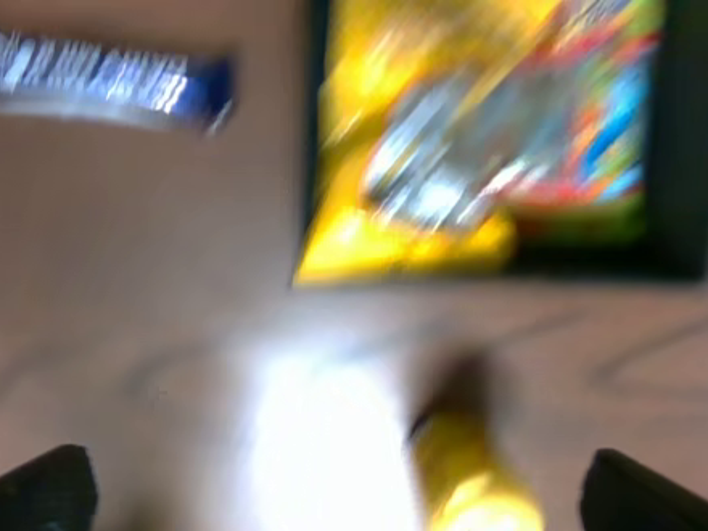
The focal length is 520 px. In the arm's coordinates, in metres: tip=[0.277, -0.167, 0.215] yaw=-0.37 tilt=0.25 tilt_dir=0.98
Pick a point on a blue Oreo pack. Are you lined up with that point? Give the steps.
Blue Oreo pack: at (20, 73)
Where the gripper would land: (312, 266)
Gap right in the picture: about -0.147 m
Gap up in the picture: about 0.104 m
Picture right, in the arm's axes = (cos(yaw), sin(yaw)) = (cos(-0.37), sin(-0.37)) = (0.932, -0.362)
Picture up, in the arm's axes = (-sin(yaw), cos(yaw)) = (0.362, 0.932)
Move = gap right * picture right + gap up * picture up = -0.147 * (0.932, -0.362) + 0.104 * (0.362, 0.932) = (-0.099, 0.150) m
Target = tip + move = (0.277, -0.167) + (-0.099, 0.150) = (0.178, -0.017) m
Distance to move = sqrt((-0.099)^2 + 0.150^2) = 0.180 m
Lined up (within 0.02 m)? 0.180 >= 0.02, so no
